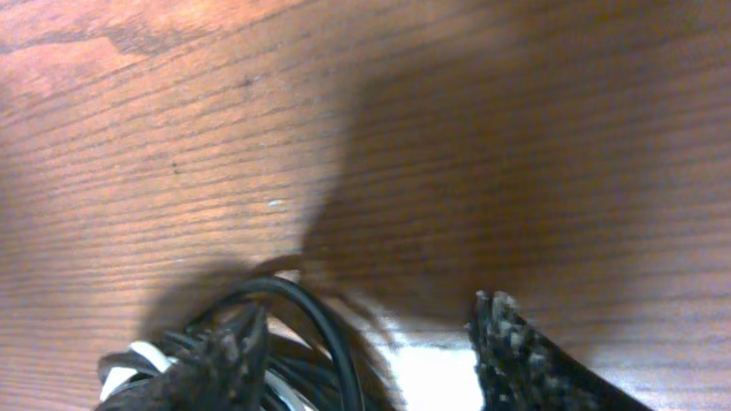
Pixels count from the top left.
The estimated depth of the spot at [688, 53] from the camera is 0.078 meters.
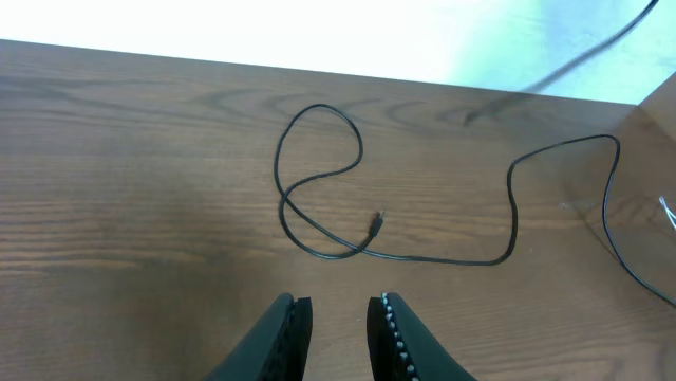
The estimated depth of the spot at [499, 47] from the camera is 0.667 meters.
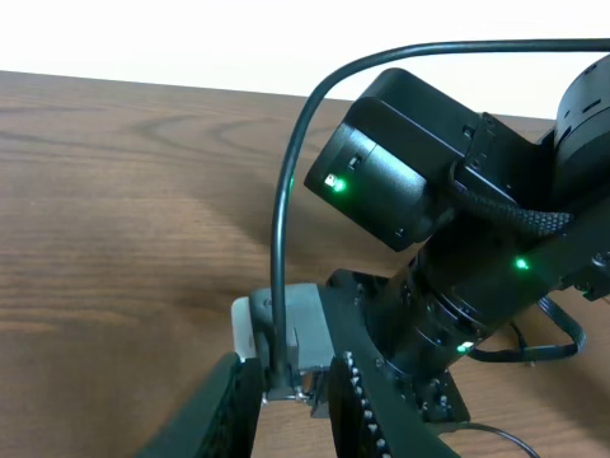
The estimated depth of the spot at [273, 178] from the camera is 0.514 meters.
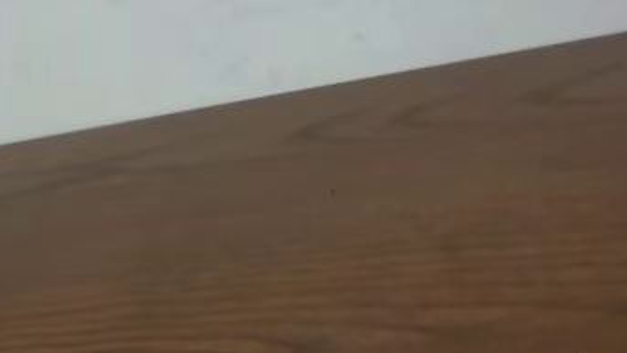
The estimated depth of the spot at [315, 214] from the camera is 0.433 meters.
